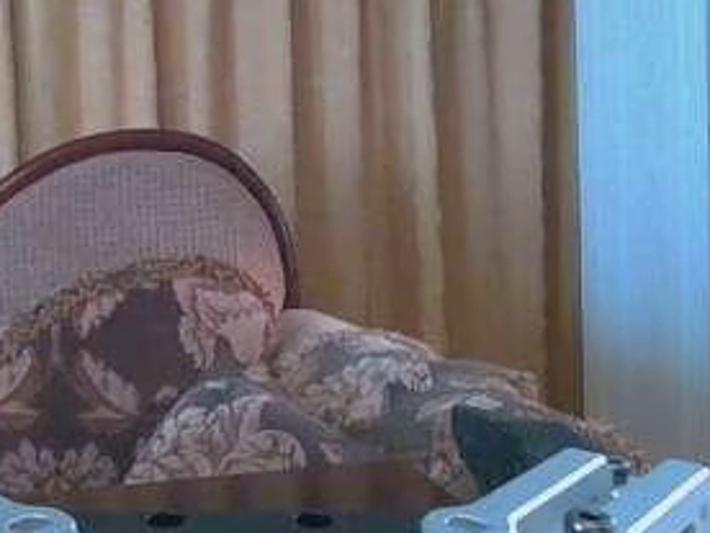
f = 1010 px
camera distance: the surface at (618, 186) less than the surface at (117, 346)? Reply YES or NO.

NO.

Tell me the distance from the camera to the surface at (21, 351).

1.56 meters.

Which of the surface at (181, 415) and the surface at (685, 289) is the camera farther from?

The surface at (685, 289).

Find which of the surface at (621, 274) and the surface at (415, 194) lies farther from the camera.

The surface at (415, 194).

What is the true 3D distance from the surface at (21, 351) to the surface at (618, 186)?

1.31 meters.

